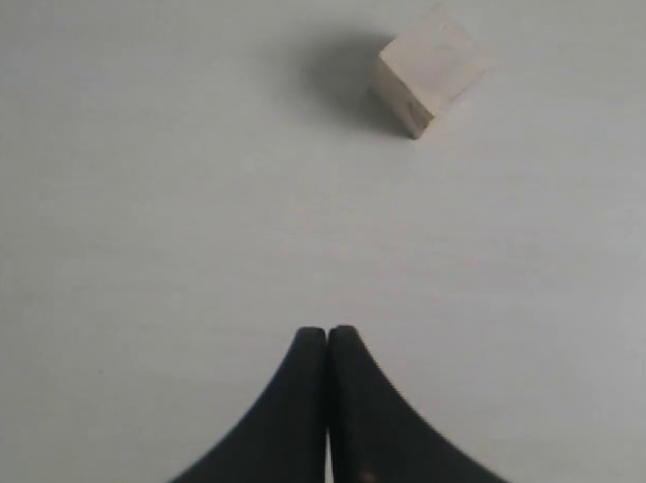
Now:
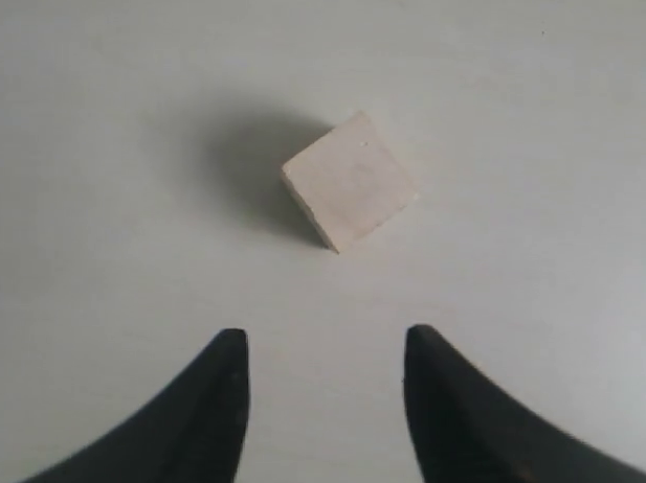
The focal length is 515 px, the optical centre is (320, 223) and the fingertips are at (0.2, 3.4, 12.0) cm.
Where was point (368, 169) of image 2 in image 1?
[449, 48]
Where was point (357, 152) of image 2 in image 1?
[438, 35]
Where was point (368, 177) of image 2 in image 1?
[450, 54]
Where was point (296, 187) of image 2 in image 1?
[392, 68]
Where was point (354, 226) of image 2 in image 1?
[442, 92]
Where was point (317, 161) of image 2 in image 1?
[407, 44]
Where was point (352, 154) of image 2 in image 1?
[434, 37]
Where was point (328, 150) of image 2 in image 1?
[414, 35]
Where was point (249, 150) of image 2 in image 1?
[339, 66]
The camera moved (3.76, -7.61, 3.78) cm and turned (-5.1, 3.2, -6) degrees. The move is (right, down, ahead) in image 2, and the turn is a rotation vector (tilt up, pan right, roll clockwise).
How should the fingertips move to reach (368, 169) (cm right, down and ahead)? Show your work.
Same point in image 1: (449, 48)
Lens distortion: small
Corrected for the turn = (449, 48) rotated by (5.1, -3.2, 6) degrees = (443, 11)
Disparity in y = 11 − 169 = -158 px
Pixels from centre = 11 − 223 = -212 px
Depth = (focal length × move down − pixels from centre × move ahead) ÷ disparity = (515 × (-7.61) − (-212) × 3.78) ÷ (-158) = (-3919.15 − (-801.36)) ÷ (-158) = -3117.79 ÷ (-158) = 19.7 cm
Right of the camera = (x − centre x) × depth ÷ focal length = (368 − 320) × 19.7 ÷ 515 = 1.8 cm
Down from the camera = (y − centre y) × depth ÷ focal length = (169 − 223) × 19.7 ÷ 515 = -2.1 cm
Offset = (right, down, depth) − fingertips = (1.8, -2.1, 19.7) − (0.2, 3.4, 12.0) = (1.6, -5.5, 7.7) cm
If I closed now, would that point be between the fingertips? no
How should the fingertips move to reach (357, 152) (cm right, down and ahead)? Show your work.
Same point in image 1: (438, 35)
Lens distortion: small
Corrected for the turn = (438, 35) rotated by (5.1, -3.2, 6) degrees = (434, -4)
Disparity in y = -4 − 152 = -156 px
Pixels from centre = -4 − 223 = -227 px
Depth = (focal length × move down − pixels from centre × move ahead) ÷ disparity = (515 × (-7.61) − (-227) × 3.78) ÷ (-156) = (-3919.15 − (-858.06)) ÷ (-156) = -3061.09 ÷ (-156) = 19.6 cm
Right of the camera = (x − centre x) × depth ÷ focal length = (357 − 320) × 19.6 ÷ 515 = 1.4 cm
Down from the camera = (y − centre y) × depth ÷ focal length = (152 − 223) × 19.6 ÷ 515 = -2.7 cm
Offset = (right, down, depth) − fingertips = (1.4, -2.7, 19.6) − (0.2, 3.4, 12.0) = (1.2, -6.1, 7.6) cm
If I closed now, would that point be between the fingertips? no
